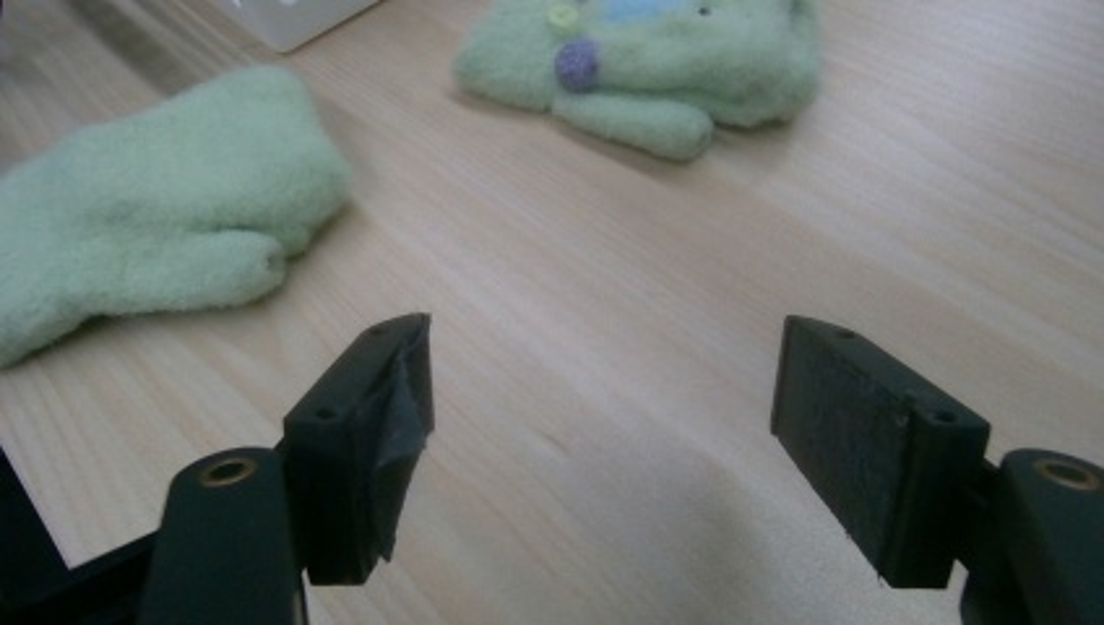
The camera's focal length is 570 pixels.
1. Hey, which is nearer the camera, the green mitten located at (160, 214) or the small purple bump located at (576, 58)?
The green mitten.
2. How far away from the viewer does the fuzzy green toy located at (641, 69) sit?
176 mm.
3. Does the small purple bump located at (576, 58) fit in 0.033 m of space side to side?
Yes.
